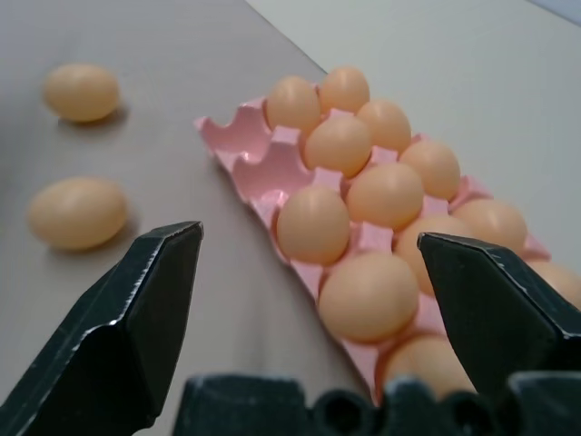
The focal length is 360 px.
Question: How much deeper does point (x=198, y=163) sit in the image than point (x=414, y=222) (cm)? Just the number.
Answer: 6

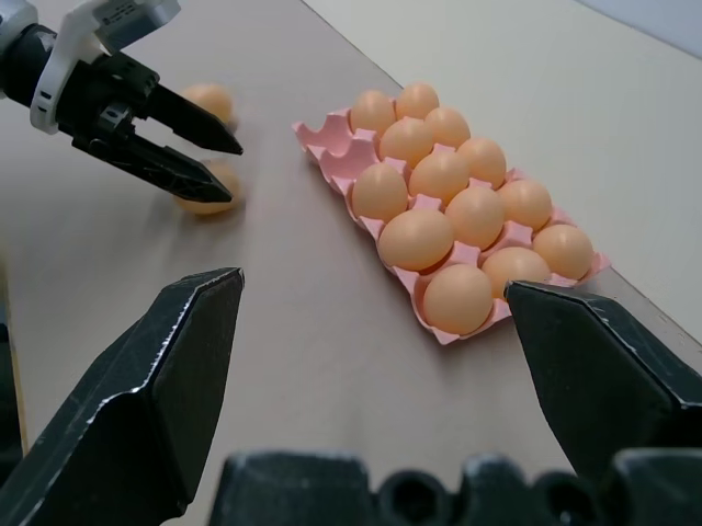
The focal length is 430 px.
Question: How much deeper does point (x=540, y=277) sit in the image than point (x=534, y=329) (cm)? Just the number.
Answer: 16

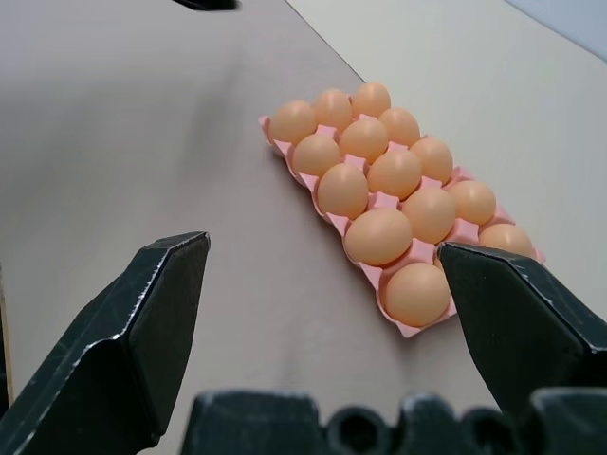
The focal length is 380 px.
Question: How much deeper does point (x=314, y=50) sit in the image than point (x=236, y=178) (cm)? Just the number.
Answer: 16

